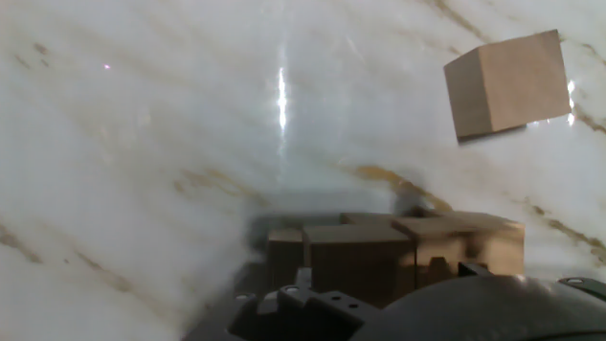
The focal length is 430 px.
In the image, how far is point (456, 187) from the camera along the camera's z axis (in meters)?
0.355

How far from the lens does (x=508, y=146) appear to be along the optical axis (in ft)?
1.171

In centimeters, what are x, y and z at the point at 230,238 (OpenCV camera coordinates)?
(-5.8, 5.4, 34.4)

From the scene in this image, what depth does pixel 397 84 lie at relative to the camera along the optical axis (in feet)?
1.147

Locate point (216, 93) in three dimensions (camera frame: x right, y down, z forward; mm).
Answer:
(-67, -60, 340)

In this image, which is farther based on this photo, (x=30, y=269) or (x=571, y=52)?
(x=571, y=52)

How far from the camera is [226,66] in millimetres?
340

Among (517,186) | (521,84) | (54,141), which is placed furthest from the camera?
(517,186)

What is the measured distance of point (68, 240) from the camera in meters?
0.335

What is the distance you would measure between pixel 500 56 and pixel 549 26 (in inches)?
4.12

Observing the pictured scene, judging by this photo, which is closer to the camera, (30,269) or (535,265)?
(30,269)

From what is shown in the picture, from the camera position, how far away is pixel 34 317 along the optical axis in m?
0.335

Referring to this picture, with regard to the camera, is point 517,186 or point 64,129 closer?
point 64,129

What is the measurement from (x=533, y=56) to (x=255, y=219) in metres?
0.232

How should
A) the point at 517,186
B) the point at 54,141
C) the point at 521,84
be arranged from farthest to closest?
the point at 517,186 → the point at 54,141 → the point at 521,84

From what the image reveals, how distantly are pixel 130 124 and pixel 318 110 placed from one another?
145mm

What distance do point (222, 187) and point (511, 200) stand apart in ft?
0.779

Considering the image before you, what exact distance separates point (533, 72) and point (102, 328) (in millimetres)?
368

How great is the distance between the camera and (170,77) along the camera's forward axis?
33.7 cm

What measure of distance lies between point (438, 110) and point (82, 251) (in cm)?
30.1

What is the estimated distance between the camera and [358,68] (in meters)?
0.347

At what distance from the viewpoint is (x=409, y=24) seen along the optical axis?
13.71 inches

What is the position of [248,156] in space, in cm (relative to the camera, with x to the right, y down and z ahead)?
(-4.3, -1.1, 34.3)
